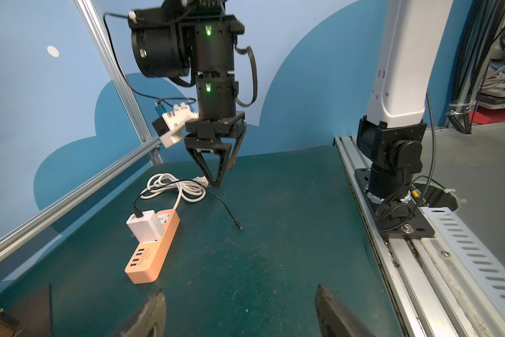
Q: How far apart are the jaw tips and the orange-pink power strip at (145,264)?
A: approx 11.5 in
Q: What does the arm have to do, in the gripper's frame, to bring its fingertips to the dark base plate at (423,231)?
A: Measured from the fingertips in the tool frame, the dark base plate at (423,231) lies 11.2 in to the right, 4.3 in down and 6.6 in forward.
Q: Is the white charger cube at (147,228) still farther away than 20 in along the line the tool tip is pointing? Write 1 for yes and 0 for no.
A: 0
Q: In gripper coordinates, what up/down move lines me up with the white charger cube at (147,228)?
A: In the tool frame, the vertical correction needed to align with the white charger cube at (147,228) is 5.8 in down.
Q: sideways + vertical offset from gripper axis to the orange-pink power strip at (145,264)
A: The gripper should go 6.3 in to the left and 7.0 in down.
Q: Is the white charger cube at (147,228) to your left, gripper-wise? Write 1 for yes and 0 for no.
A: 1
